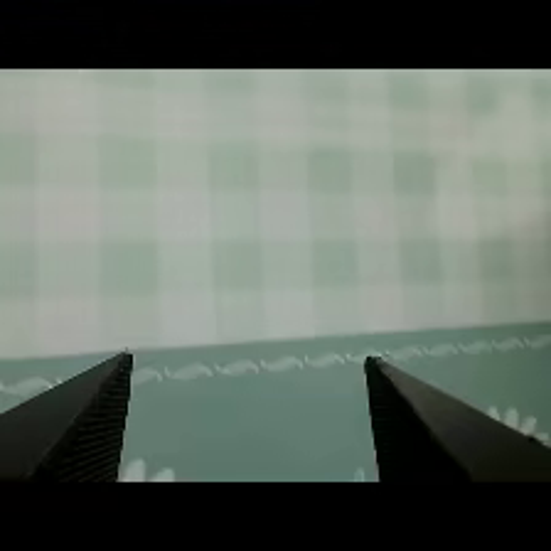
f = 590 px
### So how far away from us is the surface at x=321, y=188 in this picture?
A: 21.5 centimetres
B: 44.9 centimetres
B

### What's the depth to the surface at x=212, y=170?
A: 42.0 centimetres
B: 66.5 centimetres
A

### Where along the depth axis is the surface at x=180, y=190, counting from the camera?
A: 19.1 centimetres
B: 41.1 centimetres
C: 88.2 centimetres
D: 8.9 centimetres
B

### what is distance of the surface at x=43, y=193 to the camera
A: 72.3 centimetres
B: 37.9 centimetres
B

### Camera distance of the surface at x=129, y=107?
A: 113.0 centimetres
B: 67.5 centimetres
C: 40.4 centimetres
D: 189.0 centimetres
C

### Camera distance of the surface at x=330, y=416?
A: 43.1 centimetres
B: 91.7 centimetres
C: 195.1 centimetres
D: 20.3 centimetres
A

